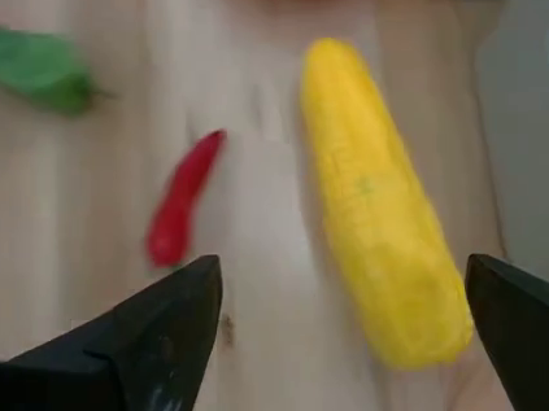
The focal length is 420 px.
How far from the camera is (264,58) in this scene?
0.176m

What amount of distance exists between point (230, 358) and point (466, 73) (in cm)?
15.7

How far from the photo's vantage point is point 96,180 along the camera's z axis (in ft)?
0.531

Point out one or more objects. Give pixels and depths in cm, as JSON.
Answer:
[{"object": "small green pepper", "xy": [38, 68], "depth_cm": 14.5}, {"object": "small red chili", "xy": [182, 195], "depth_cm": 15.4}, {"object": "yellow corn cob", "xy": [379, 201], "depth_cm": 13.4}]

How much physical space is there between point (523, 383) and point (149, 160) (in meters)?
0.139

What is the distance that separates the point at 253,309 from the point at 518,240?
0.105 m

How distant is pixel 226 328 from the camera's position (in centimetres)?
15.6

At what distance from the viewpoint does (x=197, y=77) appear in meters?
0.173

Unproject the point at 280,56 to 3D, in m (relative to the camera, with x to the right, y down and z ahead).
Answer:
(0.003, -0.063, 0.177)

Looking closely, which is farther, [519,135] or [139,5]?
[139,5]

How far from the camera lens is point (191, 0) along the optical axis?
0.178m

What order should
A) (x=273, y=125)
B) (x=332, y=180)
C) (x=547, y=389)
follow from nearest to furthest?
(x=547, y=389)
(x=332, y=180)
(x=273, y=125)

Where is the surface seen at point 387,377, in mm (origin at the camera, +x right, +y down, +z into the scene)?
(43, 65, 157)

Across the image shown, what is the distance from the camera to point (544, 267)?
14.2 cm

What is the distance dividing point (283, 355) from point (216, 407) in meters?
0.029

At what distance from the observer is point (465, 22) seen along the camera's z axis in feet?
0.616

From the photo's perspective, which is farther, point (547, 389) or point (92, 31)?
point (92, 31)

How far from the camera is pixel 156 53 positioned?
17.3 cm
